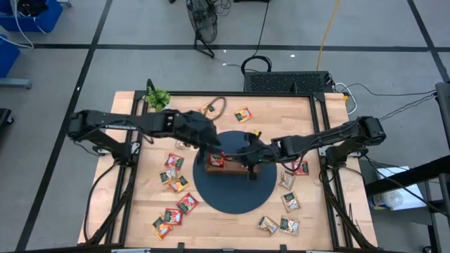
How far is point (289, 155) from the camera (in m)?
0.694
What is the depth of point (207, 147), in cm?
75.0
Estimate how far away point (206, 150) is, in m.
0.726
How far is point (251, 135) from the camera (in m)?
0.833
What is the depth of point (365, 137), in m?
0.647
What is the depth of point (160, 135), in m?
0.676
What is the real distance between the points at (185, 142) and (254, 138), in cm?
26.4
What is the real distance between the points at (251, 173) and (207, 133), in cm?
22.2
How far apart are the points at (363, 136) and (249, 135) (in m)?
0.358
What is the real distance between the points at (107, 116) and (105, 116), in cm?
0.4
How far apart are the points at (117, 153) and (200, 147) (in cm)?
36.2
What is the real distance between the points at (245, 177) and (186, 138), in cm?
24.5
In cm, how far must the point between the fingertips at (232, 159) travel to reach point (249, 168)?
9.7
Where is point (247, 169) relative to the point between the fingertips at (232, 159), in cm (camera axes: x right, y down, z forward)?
5.3, 2.4, -7.9
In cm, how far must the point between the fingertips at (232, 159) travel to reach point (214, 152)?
11.6
